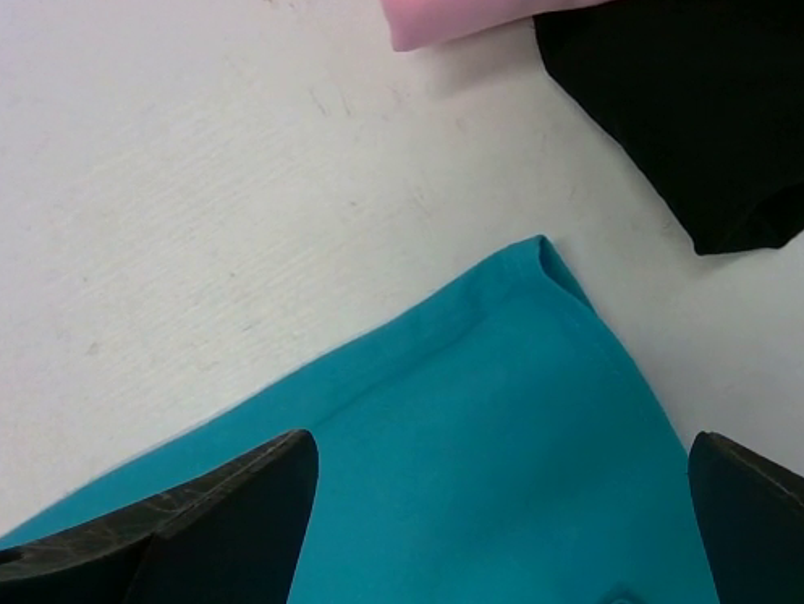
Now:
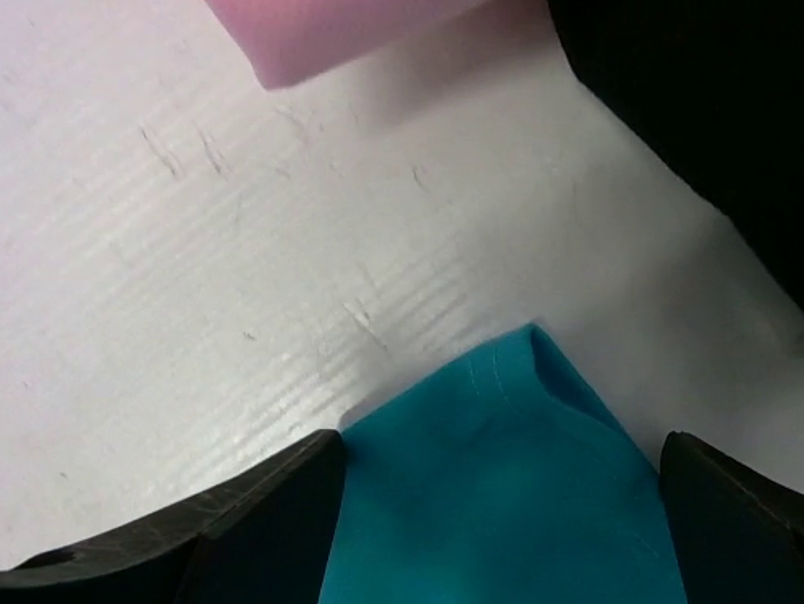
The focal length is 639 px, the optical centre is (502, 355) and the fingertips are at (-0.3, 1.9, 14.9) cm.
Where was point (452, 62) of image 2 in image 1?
[484, 66]
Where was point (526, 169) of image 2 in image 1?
[519, 124]
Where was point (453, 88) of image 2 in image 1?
[483, 79]
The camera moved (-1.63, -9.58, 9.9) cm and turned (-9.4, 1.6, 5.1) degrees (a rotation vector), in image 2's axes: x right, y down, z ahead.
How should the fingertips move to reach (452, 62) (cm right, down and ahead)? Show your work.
In image 1: (484, 66)
Lens distortion: small
Corrected for the turn = (484, 66) rotated by (9.4, -1.6, -5.1) degrees = (430, -68)
Parallax in y = -68 - 62 = -130 px
Pixels from centre = -68 - 355 = -423 px
Depth = (focal length * move down - pixels from centre * move ahead) / parallax = (639 * (-9.58) - (-423) * 9.9) / (-130) = (-6121.62 - (-4187.7)) / (-130) = -1933.92 / (-130) = 14.9 cm
Right of the camera = (x - centre x) * depth / focal length = (452 - 502) * 14.9 / 639 = -1.2 cm
Down from the camera = (y - centre y) * depth / focal length = (62 - 355) * 14.9 / 639 = -6.8 cm
From the fingertips = (right, down, depth) - fingertips = (-1.2, -6.8, 14.9) - (-0.3, 1.9, 14.9) = (-0.9, -8.7, 0.0) cm
Would closing now pinch that exact spot? no
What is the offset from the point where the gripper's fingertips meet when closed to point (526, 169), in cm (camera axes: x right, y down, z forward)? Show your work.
In image 1: (519, 124)
Lens distortion: small
Corrected for the turn = (519, 124) rotated by (9.4, -1.6, -5.1) degrees = (475, -3)
Parallax in y = -3 - 169 = -172 px
Pixels from centre = -3 - 355 = -358 px
Depth = (focal length * move down - pixels from centre * move ahead) / parallax = (639 * (-9.58) - (-358) * 9.9) / (-172) = (-6121.62 - (-3544.2)) / (-172) = -2577.42 / (-172) = 15.0 cm
Right of the camera = (x - centre x) * depth / focal length = (526 - 502) * 15.0 / 639 = 0.6 cm
Down from the camera = (y - centre y) * depth / focal length = (169 - 355) * 15.0 / 639 = -4.4 cm
From the fingertips = (right, down, depth) - fingertips = (0.6, -4.4, 15.0) - (-0.3, 1.9, 14.9) = (0.9, -6.3, 0.1) cm
Would closing now pinch that exact spot? no
